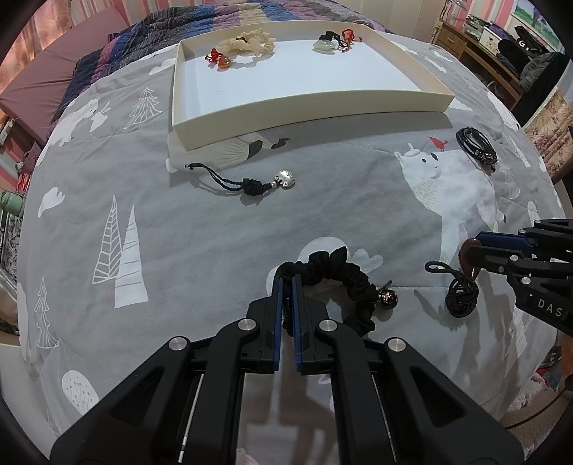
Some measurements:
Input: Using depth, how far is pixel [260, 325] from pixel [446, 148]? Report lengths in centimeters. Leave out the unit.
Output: 25.3
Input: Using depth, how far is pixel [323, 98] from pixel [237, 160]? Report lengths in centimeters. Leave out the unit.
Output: 9.0
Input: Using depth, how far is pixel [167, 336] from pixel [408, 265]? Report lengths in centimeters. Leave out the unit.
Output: 17.6
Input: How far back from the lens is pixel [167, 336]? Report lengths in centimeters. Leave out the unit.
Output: 12.1
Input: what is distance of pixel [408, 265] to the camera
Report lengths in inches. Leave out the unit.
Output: 5.6
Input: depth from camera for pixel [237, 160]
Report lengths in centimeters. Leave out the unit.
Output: 17.0
